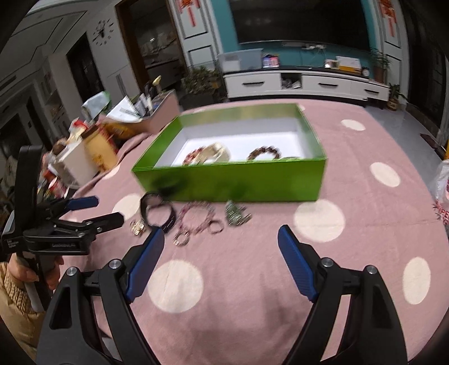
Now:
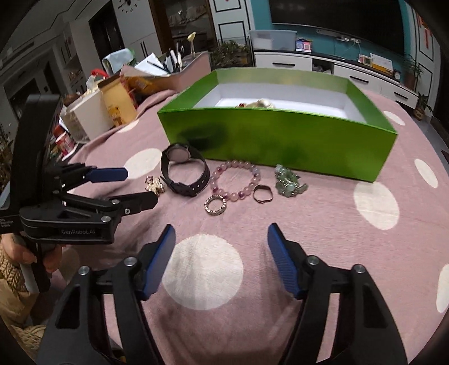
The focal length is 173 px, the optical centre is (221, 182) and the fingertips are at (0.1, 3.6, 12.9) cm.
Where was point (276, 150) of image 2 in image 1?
[228, 188]
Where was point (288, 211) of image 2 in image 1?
[235, 238]
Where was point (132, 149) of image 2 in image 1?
[117, 195]
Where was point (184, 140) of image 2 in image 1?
[155, 189]
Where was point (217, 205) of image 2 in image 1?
[183, 238]
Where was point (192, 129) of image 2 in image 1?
[160, 178]
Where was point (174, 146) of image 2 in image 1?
[148, 196]
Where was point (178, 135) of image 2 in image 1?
[151, 184]
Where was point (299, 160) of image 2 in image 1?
[247, 194]
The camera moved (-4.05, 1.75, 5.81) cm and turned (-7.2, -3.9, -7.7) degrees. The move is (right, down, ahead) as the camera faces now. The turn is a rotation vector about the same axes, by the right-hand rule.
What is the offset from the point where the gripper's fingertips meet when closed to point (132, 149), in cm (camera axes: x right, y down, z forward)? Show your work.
In image 1: (117, 195)
Lens distortion: too large to triangulate
Depth by eye ≈ 28.5 cm
Right of the camera ≈ -16.4 cm
Down from the camera ≈ -6.1 cm
From the fingertips = (right, down, depth) - fingertips = (-16.4, -6.1, 28.5) - (0.1, 3.6, 12.9) = (-16.5, -9.7, 15.6) cm
Between the fingers? no
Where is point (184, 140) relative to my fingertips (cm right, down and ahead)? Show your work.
In image 1: (155, 189)
Lens distortion: too large to triangulate
Depth by eye ≈ 21.1 cm
Right of the camera ≈ -4.7 cm
Down from the camera ≈ -5.3 cm
From the fingertips = (right, down, depth) - fingertips = (-4.7, -5.3, 21.1) - (0.1, 3.6, 12.9) = (-4.8, -8.9, 8.2) cm
Between the fingers? no
